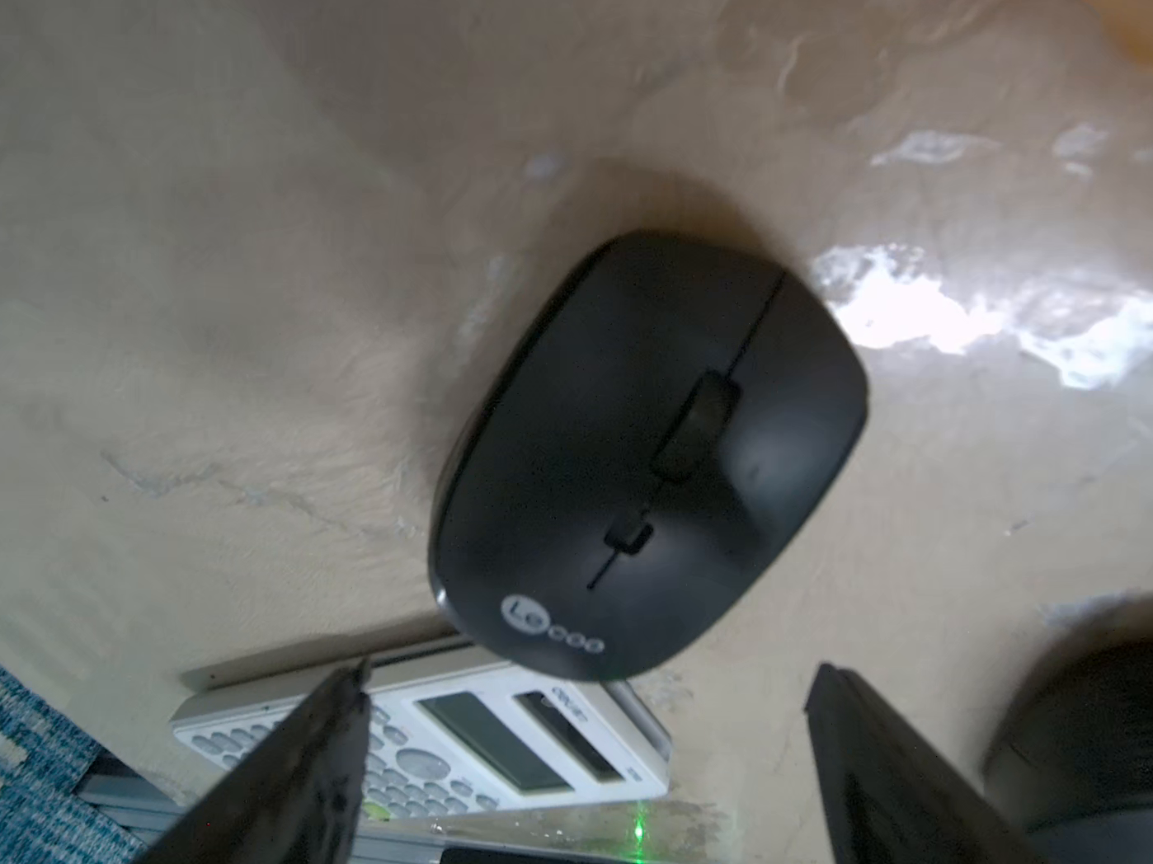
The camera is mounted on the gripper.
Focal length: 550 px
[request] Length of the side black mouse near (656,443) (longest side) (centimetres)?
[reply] 8.5 centimetres.
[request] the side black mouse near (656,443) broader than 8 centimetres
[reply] No.
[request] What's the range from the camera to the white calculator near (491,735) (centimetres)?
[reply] 16.7 centimetres.
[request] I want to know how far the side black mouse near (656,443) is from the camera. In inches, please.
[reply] 3.4 inches.
